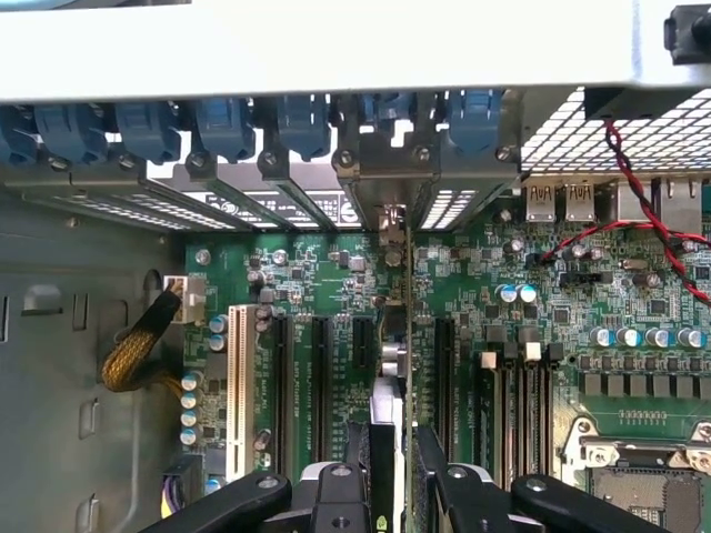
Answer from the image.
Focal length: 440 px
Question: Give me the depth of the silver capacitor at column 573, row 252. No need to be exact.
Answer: 21 cm

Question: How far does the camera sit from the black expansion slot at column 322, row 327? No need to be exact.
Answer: 22 cm

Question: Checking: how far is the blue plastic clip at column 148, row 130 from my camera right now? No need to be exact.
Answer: 11 cm

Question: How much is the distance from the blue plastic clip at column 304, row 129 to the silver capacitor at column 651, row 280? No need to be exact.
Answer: 18 cm

